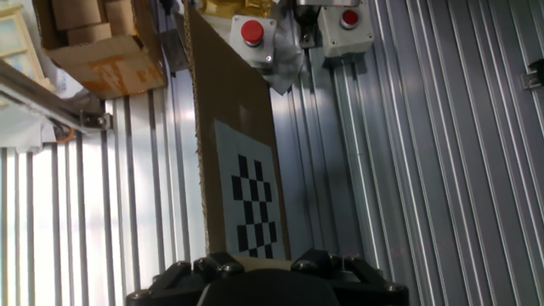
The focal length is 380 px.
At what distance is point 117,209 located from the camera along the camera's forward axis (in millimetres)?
622

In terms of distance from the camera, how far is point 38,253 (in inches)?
23.78

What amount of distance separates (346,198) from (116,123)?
1.330 feet

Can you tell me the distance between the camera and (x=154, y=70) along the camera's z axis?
59.0 cm

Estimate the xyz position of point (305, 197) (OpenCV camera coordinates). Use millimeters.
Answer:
(52, 80, 641)

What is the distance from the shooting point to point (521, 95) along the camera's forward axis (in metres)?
0.694

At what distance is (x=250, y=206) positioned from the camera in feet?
1.604

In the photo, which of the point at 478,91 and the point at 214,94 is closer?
the point at 214,94

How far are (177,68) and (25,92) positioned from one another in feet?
0.844

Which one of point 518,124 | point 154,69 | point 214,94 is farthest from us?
point 518,124

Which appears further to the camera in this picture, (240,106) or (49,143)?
(49,143)

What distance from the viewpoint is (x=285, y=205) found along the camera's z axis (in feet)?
2.089

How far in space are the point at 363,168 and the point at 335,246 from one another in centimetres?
13.8

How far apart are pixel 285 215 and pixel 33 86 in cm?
39.8

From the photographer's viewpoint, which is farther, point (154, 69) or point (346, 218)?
point (346, 218)

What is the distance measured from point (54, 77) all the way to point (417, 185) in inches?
24.73

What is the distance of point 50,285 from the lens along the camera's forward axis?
59.7 centimetres

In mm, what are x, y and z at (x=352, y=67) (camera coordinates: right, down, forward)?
(140, -147, 689)

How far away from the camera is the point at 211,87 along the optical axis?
43.6 cm

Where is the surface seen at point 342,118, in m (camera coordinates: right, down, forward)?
(0.118, -0.054, 0.670)

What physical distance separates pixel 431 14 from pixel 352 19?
0.214 meters

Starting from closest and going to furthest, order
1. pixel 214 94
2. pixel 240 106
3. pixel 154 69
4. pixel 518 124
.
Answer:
pixel 214 94 < pixel 240 106 < pixel 154 69 < pixel 518 124

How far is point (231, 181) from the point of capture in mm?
446
